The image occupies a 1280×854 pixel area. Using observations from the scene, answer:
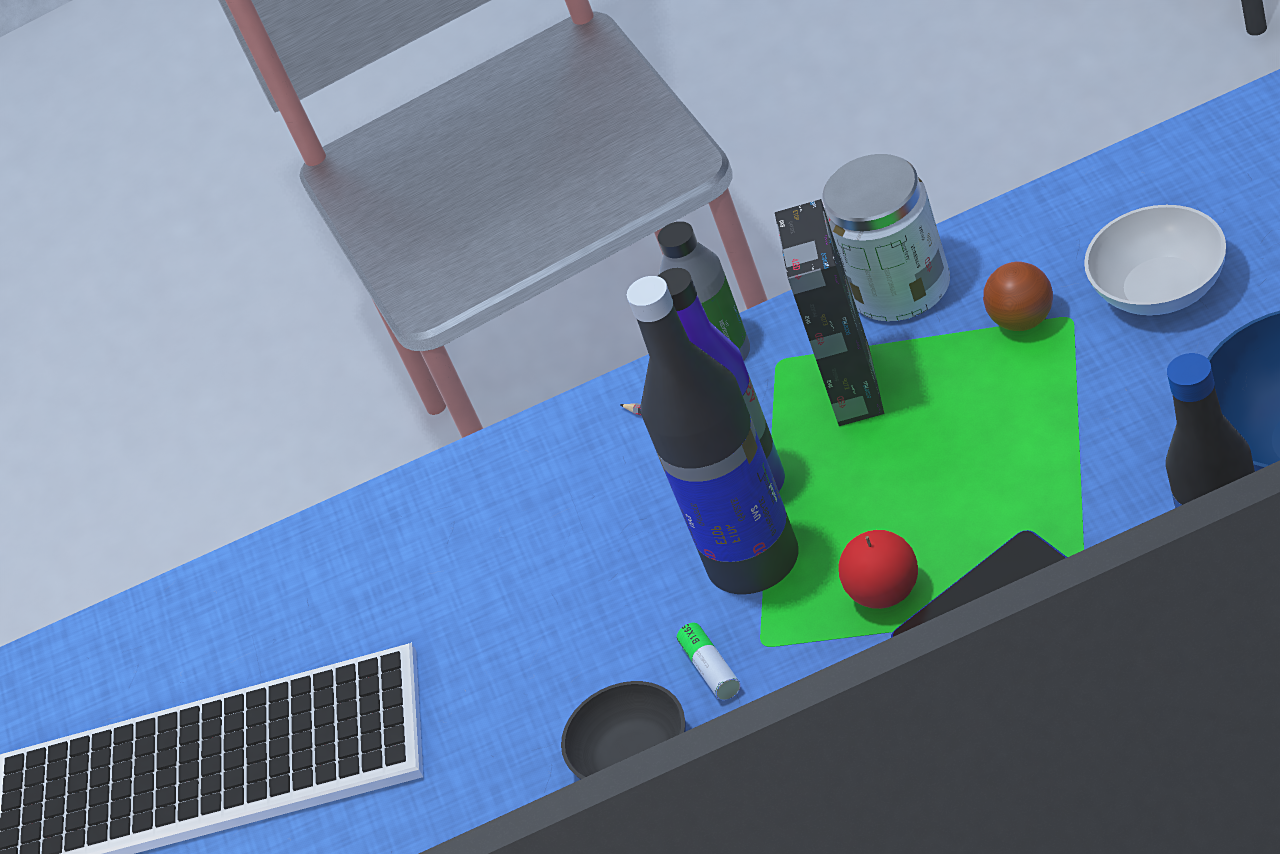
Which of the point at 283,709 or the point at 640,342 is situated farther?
the point at 640,342

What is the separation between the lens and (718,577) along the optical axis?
2.247 metres

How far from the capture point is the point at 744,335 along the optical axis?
2.423 meters

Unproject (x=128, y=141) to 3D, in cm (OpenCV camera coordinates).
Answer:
(-80.2, -44.8, 450.6)

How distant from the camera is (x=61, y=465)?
13.206 ft

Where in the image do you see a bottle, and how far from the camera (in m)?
[710,452], 2.135 m

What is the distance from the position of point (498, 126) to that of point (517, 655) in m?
1.352

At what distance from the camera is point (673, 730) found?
7.102 feet

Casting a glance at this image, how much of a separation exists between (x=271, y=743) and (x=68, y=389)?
1.970m

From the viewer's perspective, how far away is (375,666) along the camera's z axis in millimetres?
2286

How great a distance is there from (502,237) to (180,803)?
124.7 centimetres

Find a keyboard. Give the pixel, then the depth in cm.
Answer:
(217, 761), 226.5 cm

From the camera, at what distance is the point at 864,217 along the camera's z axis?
7.630ft

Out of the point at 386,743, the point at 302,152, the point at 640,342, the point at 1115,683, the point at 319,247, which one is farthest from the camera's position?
the point at 319,247

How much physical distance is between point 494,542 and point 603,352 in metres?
1.515

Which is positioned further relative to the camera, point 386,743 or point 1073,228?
point 1073,228

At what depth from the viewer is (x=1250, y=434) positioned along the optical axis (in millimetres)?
2203

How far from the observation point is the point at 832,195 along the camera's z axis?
2355mm

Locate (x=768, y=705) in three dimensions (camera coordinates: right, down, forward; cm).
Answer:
(6.9, 14.9, 153.4)
